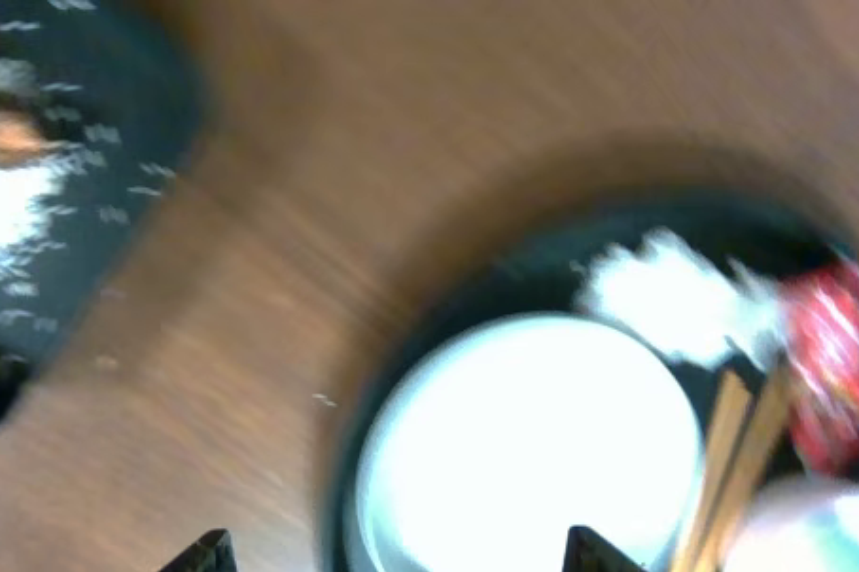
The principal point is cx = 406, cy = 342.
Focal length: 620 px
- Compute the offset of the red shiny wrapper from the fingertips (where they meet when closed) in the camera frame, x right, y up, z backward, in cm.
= [22.2, 5.6, -22.3]
